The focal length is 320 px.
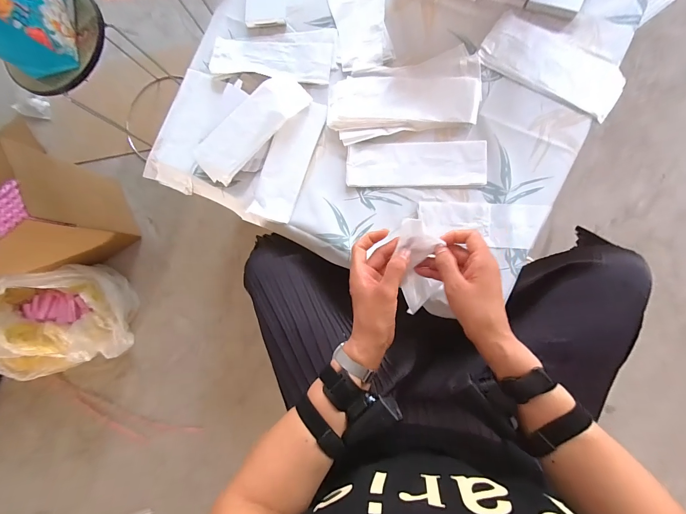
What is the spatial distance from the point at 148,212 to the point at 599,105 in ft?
4.48

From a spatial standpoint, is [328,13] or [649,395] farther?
[649,395]

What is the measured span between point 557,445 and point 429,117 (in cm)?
54.1

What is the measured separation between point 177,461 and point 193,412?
0.15 m

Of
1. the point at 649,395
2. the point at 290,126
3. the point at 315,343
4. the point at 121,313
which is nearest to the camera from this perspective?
the point at 315,343

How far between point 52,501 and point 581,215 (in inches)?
87.53

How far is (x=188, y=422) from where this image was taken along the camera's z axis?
3.574ft

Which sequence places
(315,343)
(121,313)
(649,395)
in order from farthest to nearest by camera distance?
(121,313), (649,395), (315,343)

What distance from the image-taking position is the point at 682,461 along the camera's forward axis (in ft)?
3.11

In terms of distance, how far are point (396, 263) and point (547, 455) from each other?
0.24 meters

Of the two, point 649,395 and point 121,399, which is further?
point 121,399

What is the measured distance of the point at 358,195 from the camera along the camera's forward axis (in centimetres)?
63.2

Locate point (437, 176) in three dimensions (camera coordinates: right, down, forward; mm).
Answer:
(181, -154, 614)

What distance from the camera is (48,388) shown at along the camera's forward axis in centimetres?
123.5

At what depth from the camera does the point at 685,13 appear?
42.15 inches

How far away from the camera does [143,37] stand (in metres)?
1.27

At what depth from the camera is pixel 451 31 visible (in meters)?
0.63

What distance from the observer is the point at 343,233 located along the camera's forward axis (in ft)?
2.07

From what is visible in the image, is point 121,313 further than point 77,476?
No

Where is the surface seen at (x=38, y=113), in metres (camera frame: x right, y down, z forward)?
(-1.260, -0.592, 1.334)

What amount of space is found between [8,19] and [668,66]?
178.2 centimetres

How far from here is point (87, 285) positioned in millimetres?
1061

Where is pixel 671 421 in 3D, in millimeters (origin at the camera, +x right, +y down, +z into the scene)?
(979, 490, 960)
